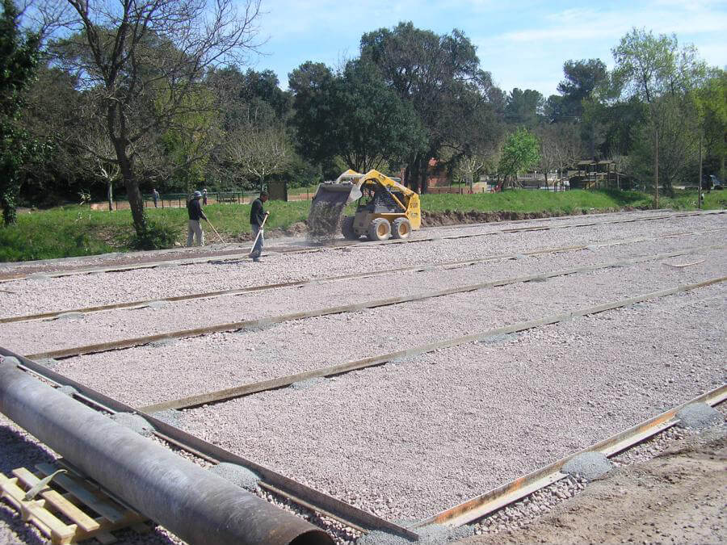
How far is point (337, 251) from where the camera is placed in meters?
20.3

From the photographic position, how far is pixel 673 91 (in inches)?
2473

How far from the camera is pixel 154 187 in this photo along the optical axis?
47.0 metres

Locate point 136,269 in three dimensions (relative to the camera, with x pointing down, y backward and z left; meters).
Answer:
(-0.08, -17.14, 5.73)

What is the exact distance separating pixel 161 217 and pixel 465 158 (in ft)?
110

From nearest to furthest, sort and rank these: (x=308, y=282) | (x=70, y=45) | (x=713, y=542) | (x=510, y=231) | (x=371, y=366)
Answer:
(x=713, y=542) < (x=371, y=366) < (x=308, y=282) < (x=70, y=45) < (x=510, y=231)

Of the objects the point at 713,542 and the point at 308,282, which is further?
the point at 308,282

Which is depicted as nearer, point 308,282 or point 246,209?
point 308,282

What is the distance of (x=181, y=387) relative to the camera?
775cm

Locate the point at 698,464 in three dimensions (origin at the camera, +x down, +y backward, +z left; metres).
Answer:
(1.60, -5.65, -2.79)

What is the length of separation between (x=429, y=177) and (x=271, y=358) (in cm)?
5732

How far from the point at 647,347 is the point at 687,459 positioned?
11.9 feet

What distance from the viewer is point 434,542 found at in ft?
14.3

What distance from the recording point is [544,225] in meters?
30.2

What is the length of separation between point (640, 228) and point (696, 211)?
1540 cm

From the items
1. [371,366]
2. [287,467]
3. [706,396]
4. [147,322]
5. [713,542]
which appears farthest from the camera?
[147,322]

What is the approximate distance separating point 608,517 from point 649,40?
67.4m

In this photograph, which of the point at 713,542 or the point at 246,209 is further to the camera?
the point at 246,209

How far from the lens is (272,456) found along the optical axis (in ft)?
19.2

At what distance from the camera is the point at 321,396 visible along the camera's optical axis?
742 centimetres

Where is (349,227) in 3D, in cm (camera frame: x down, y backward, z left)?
(-155, -2319, 48)

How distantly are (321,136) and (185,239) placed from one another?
18677 millimetres

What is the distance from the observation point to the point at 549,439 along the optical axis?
6.07m
